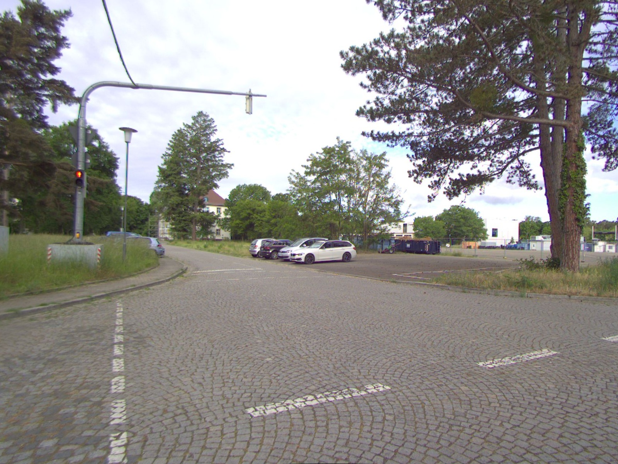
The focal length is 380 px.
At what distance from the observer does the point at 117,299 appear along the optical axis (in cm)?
934

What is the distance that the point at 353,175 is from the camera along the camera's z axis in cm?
3624

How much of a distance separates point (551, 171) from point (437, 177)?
18.9 feet

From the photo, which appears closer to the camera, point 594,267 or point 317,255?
point 594,267

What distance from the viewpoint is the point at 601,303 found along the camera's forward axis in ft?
30.1

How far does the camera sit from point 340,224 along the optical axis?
3800cm

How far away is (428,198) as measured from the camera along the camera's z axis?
2126 cm

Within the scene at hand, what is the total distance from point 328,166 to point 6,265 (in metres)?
27.4

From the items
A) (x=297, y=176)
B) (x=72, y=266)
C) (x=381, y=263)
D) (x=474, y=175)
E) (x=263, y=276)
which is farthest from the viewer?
(x=297, y=176)

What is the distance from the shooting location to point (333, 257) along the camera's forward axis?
26257mm

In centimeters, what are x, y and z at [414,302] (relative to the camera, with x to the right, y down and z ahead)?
(250, 160, 886)

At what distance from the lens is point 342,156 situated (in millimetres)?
34055

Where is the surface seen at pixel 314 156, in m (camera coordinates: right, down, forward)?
(0.55, -7.08, 37.30)

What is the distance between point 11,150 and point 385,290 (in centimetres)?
2598

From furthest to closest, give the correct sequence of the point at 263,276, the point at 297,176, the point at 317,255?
the point at 297,176, the point at 317,255, the point at 263,276

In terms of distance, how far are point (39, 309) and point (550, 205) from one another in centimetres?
1797

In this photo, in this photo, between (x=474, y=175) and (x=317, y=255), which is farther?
(x=317, y=255)

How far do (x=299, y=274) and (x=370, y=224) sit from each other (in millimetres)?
21476

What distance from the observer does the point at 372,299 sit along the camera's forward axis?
9248 mm

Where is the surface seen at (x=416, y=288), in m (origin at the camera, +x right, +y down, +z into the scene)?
(3.30, 1.66, 11.50)

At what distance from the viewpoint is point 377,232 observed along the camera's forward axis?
3788 centimetres

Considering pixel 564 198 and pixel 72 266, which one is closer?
pixel 72 266

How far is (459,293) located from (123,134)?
13389mm
